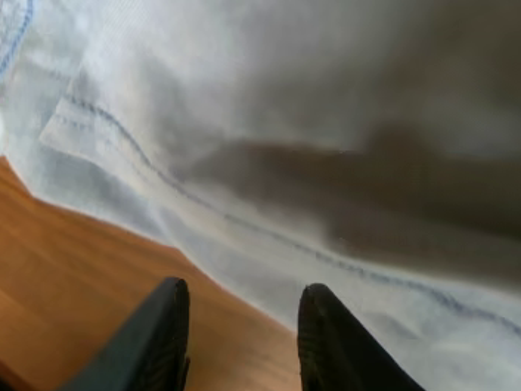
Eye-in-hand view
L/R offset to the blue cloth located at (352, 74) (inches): right: 1
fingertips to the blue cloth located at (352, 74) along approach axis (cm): 3
